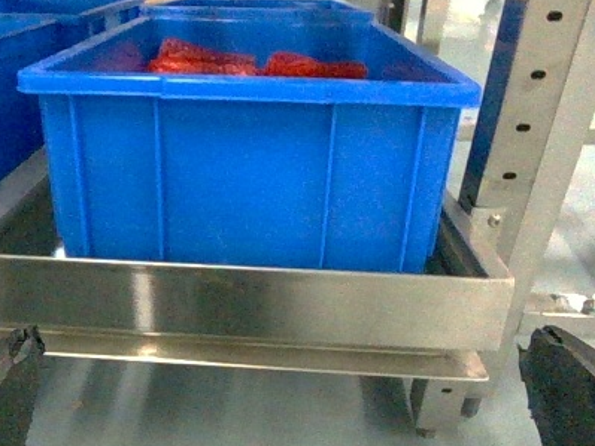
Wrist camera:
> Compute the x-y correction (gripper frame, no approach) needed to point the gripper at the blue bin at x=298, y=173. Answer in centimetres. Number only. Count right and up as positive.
(4.7, -14.3)
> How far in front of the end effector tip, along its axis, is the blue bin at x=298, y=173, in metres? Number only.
0.346
